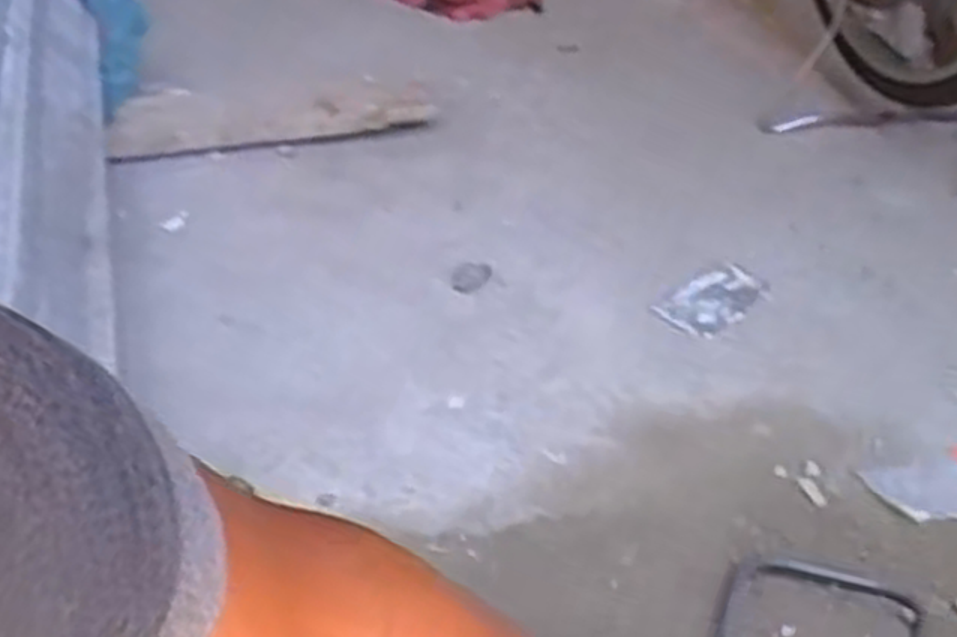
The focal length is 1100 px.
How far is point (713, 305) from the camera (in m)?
1.083
